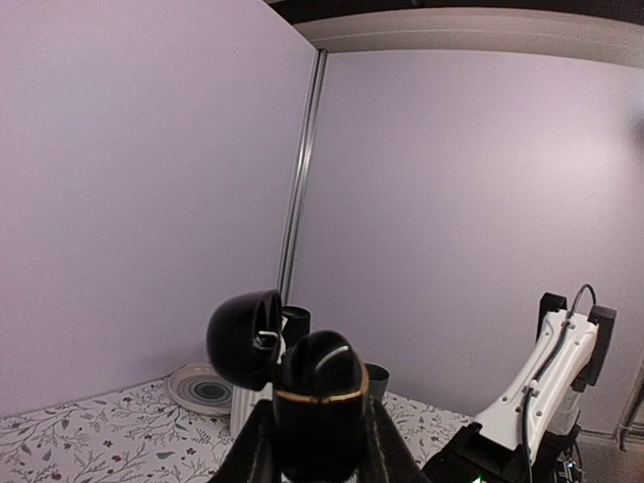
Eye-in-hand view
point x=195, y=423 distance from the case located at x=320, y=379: 63 cm
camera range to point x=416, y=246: 85 cm
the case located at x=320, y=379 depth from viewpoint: 7 cm
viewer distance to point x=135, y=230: 60 cm
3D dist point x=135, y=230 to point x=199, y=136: 24 cm
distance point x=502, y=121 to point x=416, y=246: 39 cm
